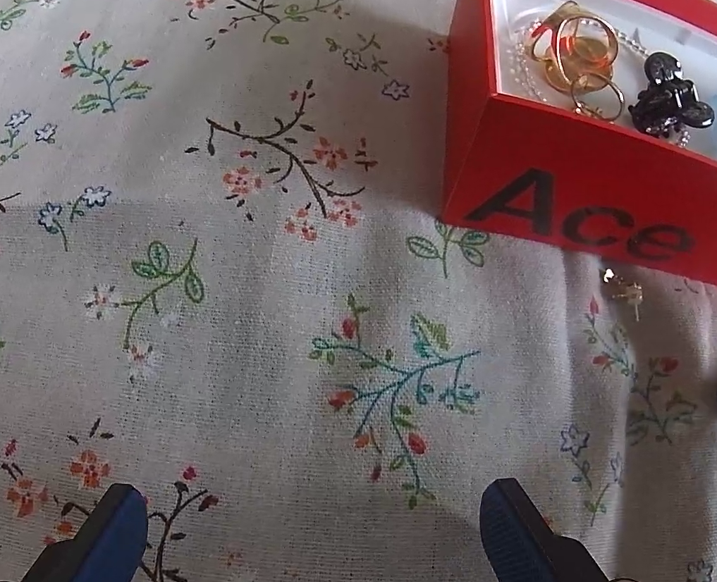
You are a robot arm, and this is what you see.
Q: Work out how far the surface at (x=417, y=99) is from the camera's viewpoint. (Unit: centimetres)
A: The camera sees the surface at (x=417, y=99) at a depth of 17.6 cm.
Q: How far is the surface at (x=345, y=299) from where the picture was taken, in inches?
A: In camera coordinates, the surface at (x=345, y=299) has a depth of 5.7 in.
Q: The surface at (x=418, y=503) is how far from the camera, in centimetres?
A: Seen from the camera, the surface at (x=418, y=503) lies at a depth of 12.3 cm.
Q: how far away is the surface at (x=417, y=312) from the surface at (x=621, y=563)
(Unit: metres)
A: The straight-line distance between the surface at (x=621, y=563) and the surface at (x=417, y=312) is 0.096 m.
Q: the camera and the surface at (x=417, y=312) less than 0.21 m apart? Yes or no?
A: yes
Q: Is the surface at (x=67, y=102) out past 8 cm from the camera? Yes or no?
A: yes
